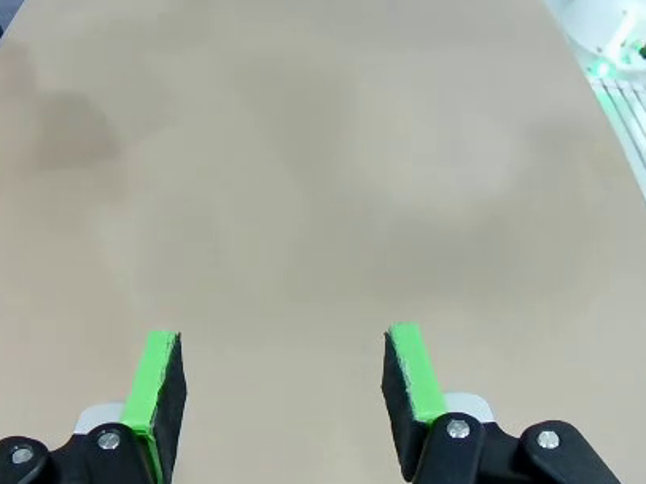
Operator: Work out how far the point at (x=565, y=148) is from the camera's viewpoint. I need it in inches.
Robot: approx. 18.6 inches
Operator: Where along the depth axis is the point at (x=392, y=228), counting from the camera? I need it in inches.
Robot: approx. 15.9 inches
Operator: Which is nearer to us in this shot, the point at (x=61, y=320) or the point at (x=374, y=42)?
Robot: the point at (x=61, y=320)
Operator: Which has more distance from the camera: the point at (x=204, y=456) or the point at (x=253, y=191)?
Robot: the point at (x=253, y=191)
